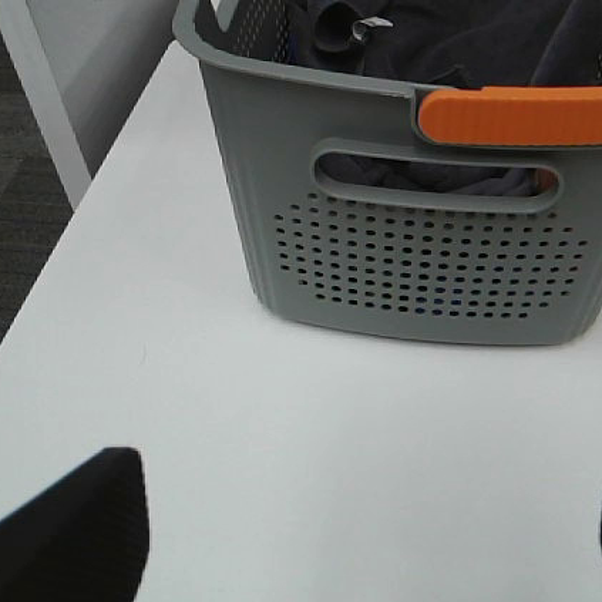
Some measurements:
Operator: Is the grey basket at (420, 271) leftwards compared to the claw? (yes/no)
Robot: No.
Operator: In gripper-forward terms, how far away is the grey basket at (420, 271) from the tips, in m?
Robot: 0.273 m.
